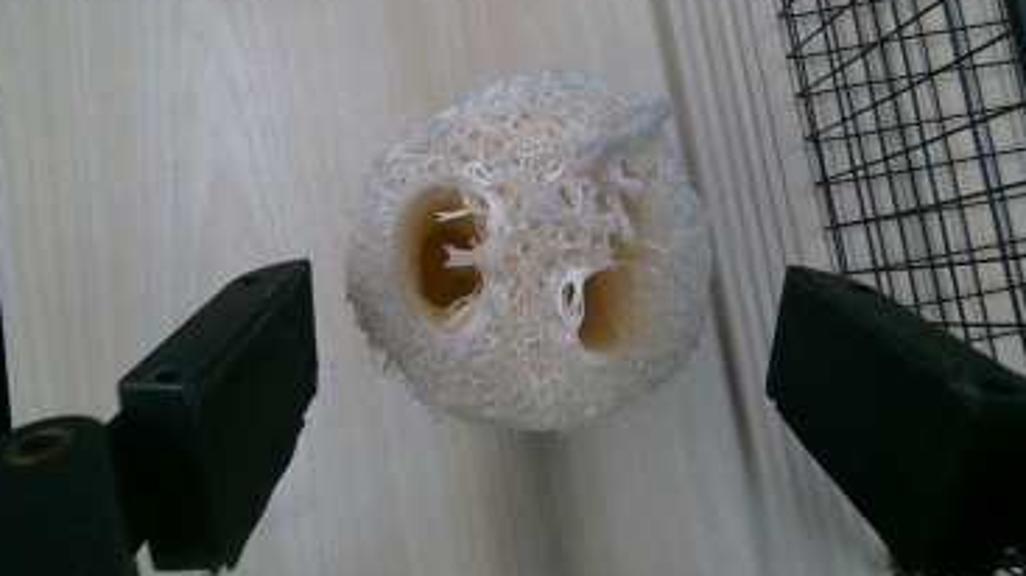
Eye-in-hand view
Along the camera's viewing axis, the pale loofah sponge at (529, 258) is 4.1 in out.
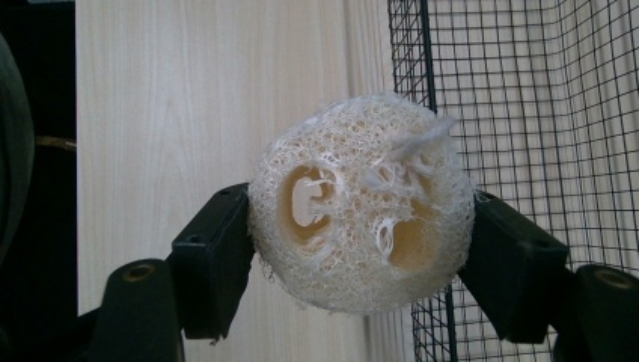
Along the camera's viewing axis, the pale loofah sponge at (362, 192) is 2.9 in out.
